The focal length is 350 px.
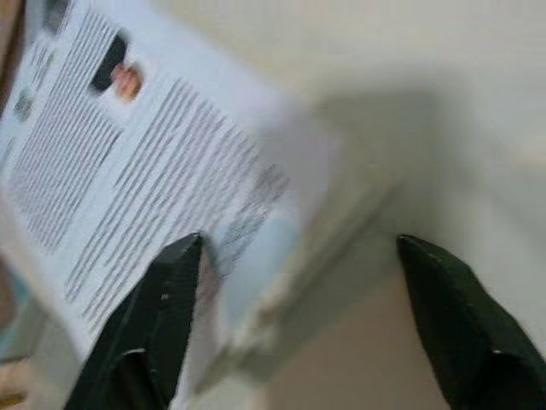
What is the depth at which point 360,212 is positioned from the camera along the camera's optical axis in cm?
9.8

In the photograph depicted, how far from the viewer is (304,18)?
4.48 inches

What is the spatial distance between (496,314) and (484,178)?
0.038 metres

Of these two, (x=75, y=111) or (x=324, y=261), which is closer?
(x=324, y=261)

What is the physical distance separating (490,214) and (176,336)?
86 mm

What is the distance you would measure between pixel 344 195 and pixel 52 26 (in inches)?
7.08

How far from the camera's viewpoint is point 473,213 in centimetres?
9.4

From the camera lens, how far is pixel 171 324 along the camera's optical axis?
0.078m

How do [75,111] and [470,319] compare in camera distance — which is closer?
[470,319]

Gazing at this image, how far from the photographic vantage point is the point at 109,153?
14.4 centimetres

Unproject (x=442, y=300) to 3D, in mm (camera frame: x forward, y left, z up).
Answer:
(79, -39, -23)

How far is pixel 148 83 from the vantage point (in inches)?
5.51

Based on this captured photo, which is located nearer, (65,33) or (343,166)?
(343,166)

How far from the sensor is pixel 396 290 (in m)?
0.097

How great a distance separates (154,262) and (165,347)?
21 mm

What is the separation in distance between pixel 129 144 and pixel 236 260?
0.070 meters

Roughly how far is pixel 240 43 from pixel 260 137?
0.125 feet

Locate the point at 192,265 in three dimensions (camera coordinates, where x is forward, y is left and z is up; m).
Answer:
(0.098, 0.023, -0.018)

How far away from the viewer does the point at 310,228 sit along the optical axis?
0.329 ft

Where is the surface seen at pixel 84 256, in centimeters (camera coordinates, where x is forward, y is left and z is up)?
(14.1, 7.8, -2.3)

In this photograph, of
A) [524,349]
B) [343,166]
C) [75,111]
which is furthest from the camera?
[75,111]

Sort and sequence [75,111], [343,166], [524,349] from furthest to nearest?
[75,111] → [343,166] → [524,349]

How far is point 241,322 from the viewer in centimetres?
10.8
